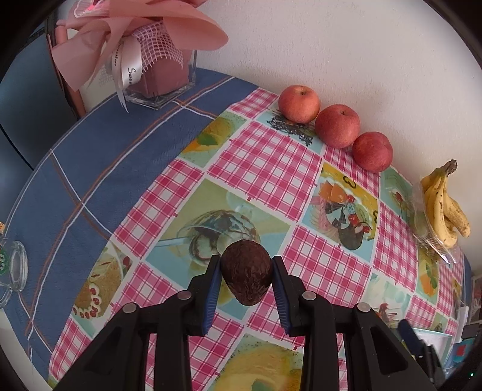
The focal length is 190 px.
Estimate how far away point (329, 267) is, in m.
0.192
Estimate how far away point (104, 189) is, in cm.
18.9
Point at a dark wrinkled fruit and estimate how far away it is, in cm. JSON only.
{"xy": [246, 266], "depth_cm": 10.2}
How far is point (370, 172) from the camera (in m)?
0.278
